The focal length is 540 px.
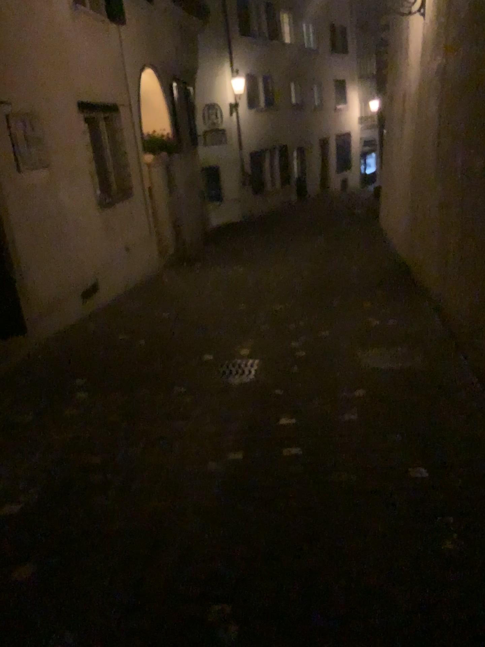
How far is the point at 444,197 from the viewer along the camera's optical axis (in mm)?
4781

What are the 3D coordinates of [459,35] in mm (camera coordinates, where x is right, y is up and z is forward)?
(1726, 2220, 4277)

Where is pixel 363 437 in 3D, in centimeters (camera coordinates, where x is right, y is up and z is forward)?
(71, -70, 315)

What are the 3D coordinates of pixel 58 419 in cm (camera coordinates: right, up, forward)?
(-127, -72, 375)

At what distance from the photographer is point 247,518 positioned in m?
2.49

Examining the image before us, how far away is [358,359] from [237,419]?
1.44 m

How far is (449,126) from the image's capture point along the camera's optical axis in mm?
4551

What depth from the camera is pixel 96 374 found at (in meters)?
4.64

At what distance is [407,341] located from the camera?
16.1 ft

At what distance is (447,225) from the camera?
187 inches

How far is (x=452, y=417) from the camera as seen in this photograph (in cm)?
327

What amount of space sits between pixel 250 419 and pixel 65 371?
6.55 feet

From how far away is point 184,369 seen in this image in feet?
15.3

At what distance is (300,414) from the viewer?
3582 mm
